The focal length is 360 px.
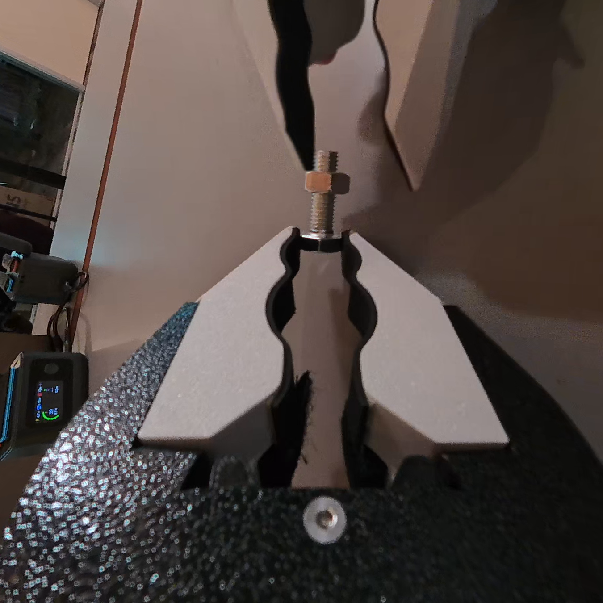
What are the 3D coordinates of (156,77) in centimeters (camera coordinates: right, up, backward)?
(-14.0, 22.0, -33.9)

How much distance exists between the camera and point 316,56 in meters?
0.134

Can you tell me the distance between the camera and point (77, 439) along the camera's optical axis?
6.8 centimetres

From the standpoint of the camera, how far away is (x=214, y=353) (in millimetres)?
83

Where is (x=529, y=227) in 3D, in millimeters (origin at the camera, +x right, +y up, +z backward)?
(71, 23, -106)

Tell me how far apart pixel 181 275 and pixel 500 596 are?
240 millimetres

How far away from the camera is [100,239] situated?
0.379 meters

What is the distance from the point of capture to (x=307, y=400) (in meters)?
0.161

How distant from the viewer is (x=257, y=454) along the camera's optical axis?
78mm

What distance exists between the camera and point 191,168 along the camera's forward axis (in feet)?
0.867

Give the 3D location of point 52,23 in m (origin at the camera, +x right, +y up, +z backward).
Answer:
(-2.272, 2.562, -3.203)

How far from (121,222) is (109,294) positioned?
0.068 meters

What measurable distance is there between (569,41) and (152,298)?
27.5 centimetres

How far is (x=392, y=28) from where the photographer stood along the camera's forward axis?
0.286ft

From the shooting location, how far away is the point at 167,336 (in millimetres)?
87
